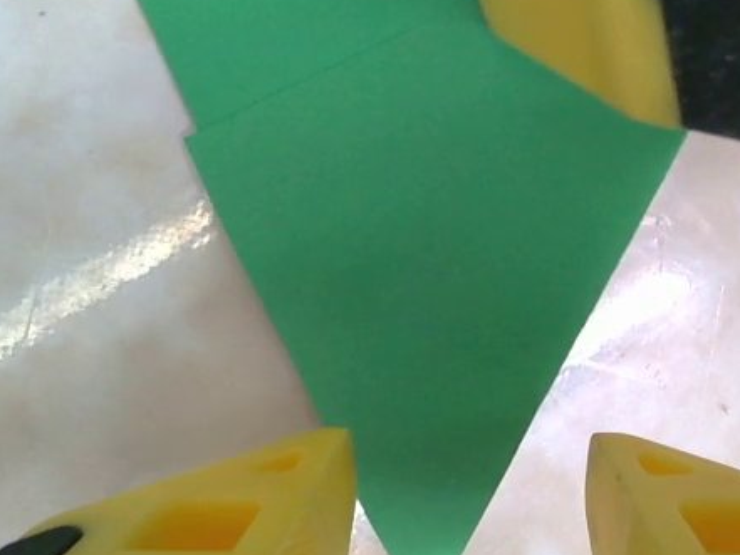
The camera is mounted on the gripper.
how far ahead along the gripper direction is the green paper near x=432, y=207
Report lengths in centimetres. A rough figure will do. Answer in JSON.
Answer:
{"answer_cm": 3}
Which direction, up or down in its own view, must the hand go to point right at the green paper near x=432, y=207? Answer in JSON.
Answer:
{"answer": "up"}
